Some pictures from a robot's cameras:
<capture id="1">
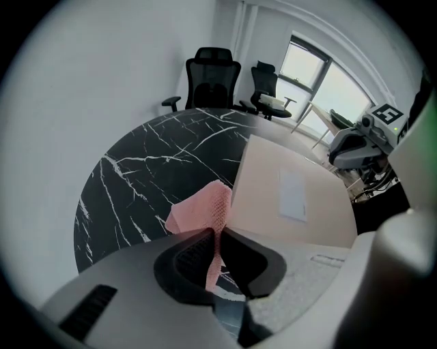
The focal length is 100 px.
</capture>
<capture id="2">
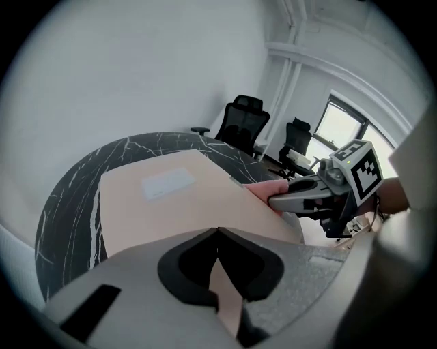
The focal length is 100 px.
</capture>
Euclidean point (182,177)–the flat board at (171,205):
63 millimetres
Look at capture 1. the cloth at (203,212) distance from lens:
108 millimetres
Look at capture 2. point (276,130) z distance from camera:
1692 millimetres
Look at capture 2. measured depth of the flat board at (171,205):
139 millimetres
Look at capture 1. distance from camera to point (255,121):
377 millimetres
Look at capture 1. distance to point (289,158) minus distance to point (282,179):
34 millimetres
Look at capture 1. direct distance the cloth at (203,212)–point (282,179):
139 millimetres
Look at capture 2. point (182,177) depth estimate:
187 millimetres
